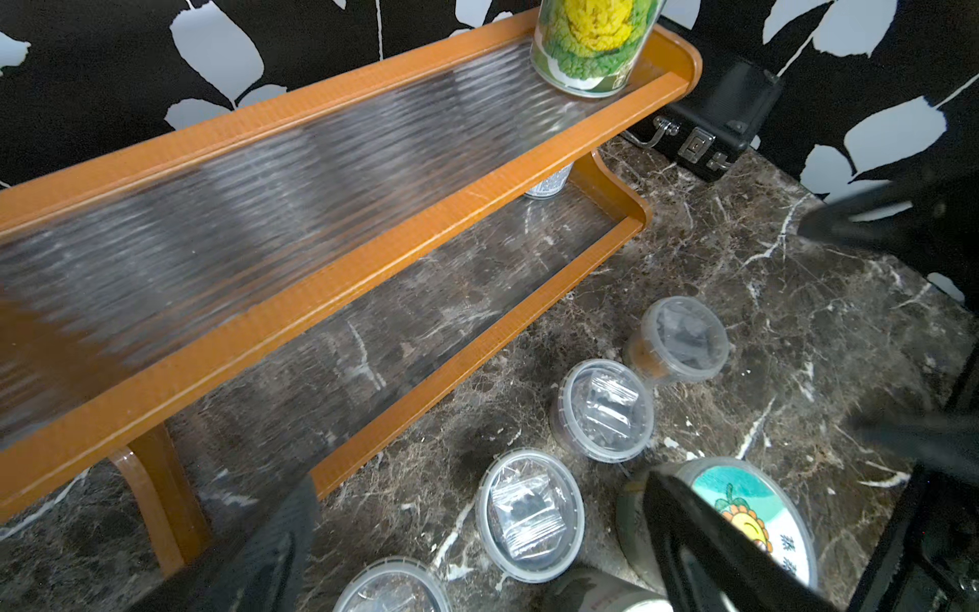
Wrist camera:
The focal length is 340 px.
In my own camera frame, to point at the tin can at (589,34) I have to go up.
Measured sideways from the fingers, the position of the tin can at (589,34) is 0.074 metres to the right.
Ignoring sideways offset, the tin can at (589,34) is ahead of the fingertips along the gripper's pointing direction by 0.219 metres.
